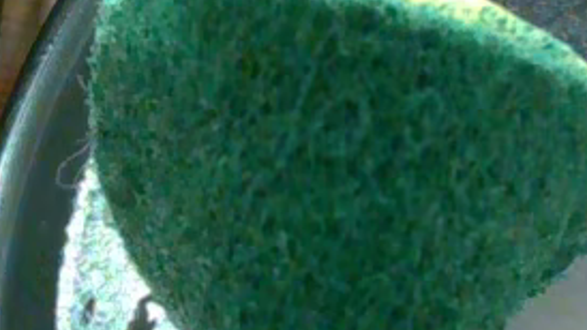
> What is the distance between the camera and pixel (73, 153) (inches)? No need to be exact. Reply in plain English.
Along the camera's viewing axis, pixel (73, 153) is 6 inches out.
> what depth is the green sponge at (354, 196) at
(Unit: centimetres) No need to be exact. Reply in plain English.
Relative to the camera, the green sponge at (354, 196) sits at a depth of 6 centimetres.
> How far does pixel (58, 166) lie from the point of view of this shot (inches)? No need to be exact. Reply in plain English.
The camera sees pixel (58, 166) at a depth of 6 inches.
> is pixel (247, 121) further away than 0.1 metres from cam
no
